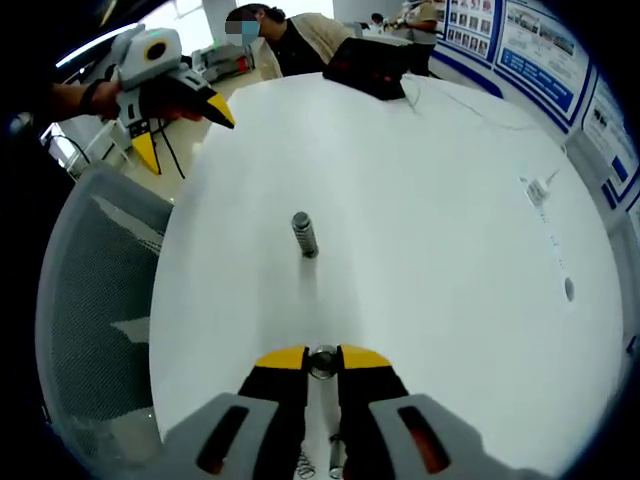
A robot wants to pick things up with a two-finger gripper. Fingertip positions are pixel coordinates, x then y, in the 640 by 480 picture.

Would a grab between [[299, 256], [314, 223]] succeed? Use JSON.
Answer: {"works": true}

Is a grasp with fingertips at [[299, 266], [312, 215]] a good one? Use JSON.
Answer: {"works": true}

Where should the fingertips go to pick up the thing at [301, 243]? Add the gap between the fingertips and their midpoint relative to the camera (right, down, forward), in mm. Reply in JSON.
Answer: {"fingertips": [[285, 245], [326, 233]], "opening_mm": 36, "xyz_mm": [-15, -7, 179]}

